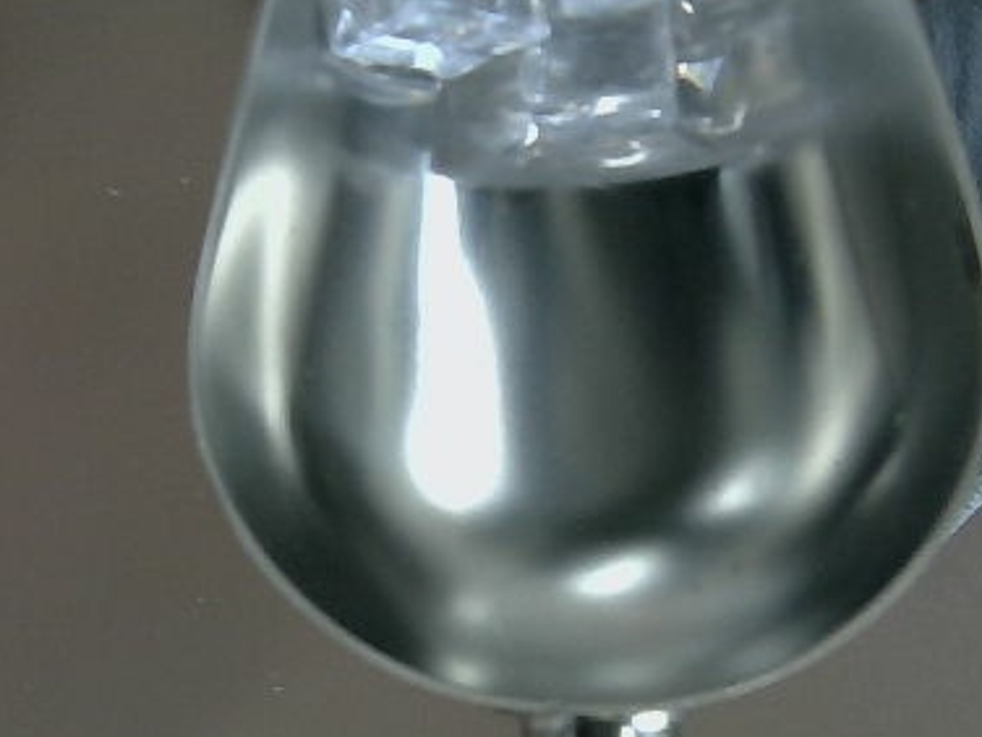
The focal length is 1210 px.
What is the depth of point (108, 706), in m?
0.341
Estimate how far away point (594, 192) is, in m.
0.144
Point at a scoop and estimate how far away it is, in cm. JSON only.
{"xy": [594, 442], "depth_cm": 13.7}
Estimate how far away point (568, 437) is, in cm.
13.7
